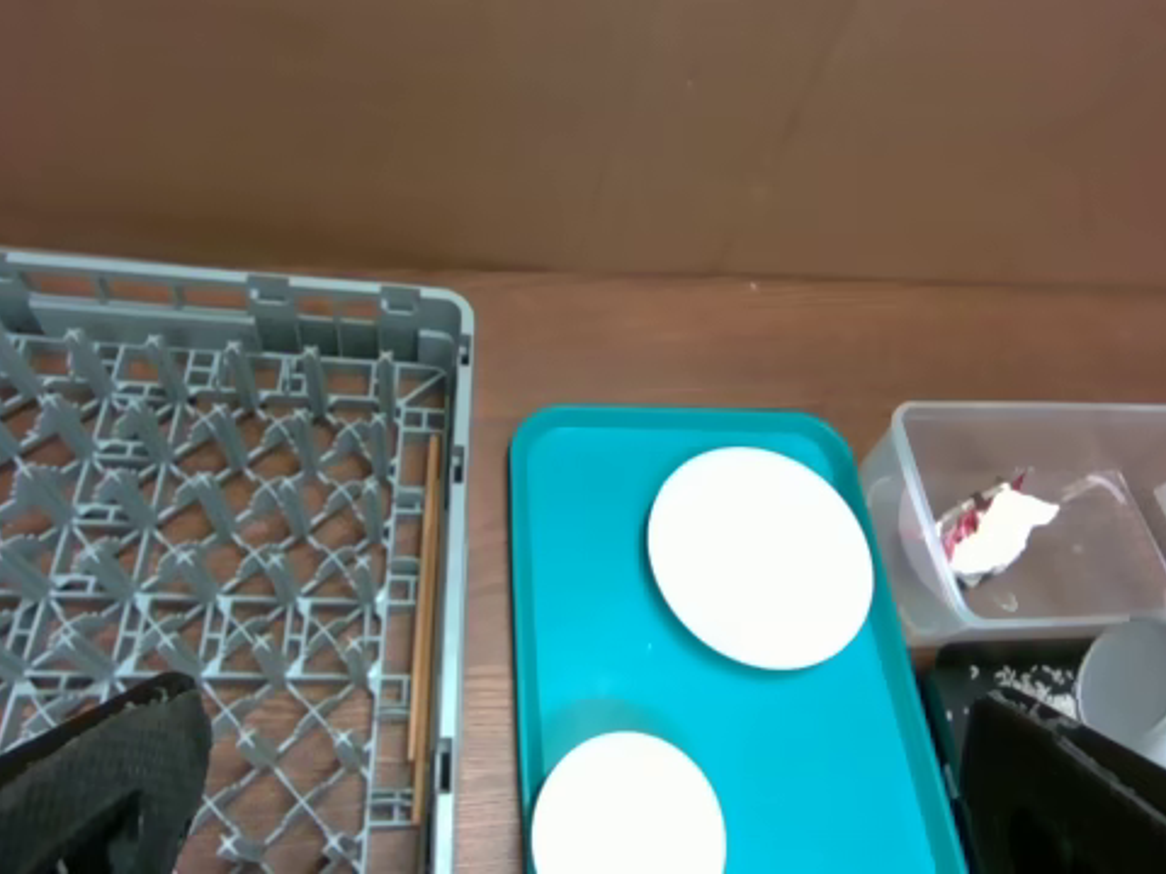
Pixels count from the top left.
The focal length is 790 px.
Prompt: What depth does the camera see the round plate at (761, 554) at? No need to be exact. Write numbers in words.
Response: six hundred thirty-seven millimetres

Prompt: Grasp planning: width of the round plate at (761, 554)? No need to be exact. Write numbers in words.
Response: one hundred eighty-six millimetres

